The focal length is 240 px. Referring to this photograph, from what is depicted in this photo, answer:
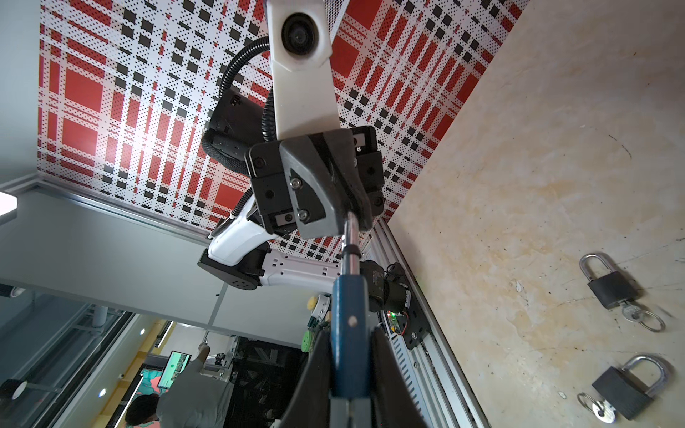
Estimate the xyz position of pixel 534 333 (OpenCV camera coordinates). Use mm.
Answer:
(255, 159, 326)

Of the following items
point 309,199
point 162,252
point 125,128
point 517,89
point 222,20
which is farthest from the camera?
point 162,252

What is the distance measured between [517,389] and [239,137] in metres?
0.449

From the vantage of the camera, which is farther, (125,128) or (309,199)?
(125,128)

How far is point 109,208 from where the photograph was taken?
26.95 inches

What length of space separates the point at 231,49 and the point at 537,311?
77.6 centimetres

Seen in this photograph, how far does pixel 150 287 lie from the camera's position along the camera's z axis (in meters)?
0.842

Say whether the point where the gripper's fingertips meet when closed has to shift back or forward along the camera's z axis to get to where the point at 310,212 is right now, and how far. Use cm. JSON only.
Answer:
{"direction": "forward", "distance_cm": 7.0}

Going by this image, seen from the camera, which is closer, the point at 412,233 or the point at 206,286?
the point at 412,233

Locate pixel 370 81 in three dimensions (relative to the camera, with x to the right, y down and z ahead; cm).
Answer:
(6.5, -32.6, 65.3)

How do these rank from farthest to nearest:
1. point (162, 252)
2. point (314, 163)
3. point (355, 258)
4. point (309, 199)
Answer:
point (162, 252) > point (309, 199) > point (314, 163) > point (355, 258)

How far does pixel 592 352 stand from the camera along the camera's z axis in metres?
0.272

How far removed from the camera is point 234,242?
0.390 metres

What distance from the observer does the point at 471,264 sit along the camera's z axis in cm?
45.2

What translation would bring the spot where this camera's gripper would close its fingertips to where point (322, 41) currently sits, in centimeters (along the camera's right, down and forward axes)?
(-1.4, -14.4, 4.7)

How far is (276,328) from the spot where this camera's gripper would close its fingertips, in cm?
106.5

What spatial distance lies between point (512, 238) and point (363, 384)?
0.427m

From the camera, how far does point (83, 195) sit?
0.668 meters

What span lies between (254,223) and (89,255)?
80.4 cm

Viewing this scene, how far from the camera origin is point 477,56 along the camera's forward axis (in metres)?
0.662

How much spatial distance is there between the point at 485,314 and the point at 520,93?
0.417 metres

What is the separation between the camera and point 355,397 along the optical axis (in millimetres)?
64

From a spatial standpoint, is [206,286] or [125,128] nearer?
[125,128]

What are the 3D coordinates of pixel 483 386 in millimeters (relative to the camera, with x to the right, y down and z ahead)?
(203, 248, 359)

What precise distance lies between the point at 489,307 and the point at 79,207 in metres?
1.052

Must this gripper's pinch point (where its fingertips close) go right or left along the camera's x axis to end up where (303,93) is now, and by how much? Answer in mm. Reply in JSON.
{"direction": "left", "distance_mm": 29}

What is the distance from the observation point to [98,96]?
0.581 meters
